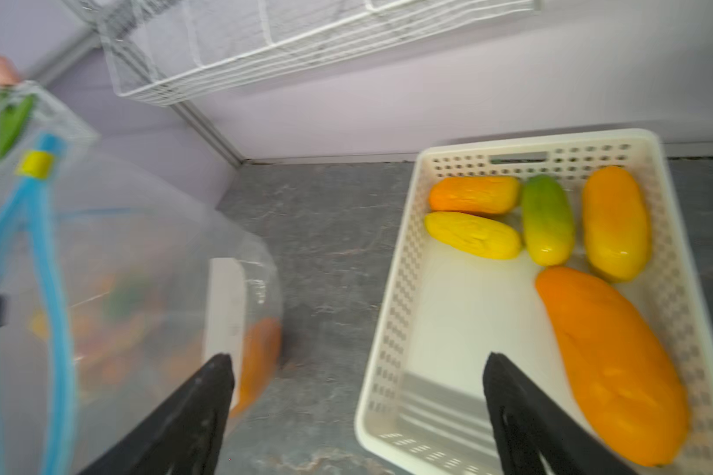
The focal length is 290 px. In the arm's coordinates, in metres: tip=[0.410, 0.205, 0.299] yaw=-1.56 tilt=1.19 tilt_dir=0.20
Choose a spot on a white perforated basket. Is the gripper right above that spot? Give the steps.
White perforated basket: at (462, 305)
Going straight down, the gripper lands at: (472, 435)
Offset right in the picture ≈ 0.017 m (measured in the arm's xy plane; from this camera angle, the point appears left of the landing spot)
Offset up in the picture ≈ 0.122 m
Picture right, in the arm's axes = (cos(yaw), sin(yaw)) = (cos(-1.56), sin(-1.56)) = (0.011, -1.000)
Picture up, in the arm's axes = (-sin(yaw), cos(yaw)) = (1.000, 0.011)
Move = offset right · picture right + offset up · picture up = 0.017 · (0.011, -1.000) + 0.122 · (1.000, 0.011) = (0.122, -0.016) m
New position = tip + move = (0.410, 0.205) + (0.122, -0.016) = (0.532, 0.189) m
Distance to move = √(0.122² + (-0.016)²) = 0.123 m
Lined up (within 0.02 m)? 0.123 ≥ 0.02, so no
